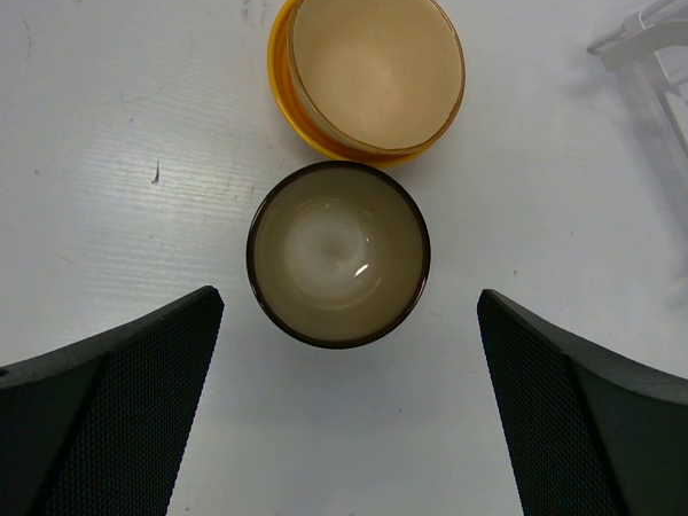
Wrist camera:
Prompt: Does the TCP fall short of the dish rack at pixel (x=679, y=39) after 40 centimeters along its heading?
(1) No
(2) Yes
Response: (1)

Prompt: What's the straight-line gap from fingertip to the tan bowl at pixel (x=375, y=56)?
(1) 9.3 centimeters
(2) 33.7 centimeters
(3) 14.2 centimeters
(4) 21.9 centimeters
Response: (4)

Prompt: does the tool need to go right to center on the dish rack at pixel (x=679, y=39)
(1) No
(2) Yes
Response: (2)

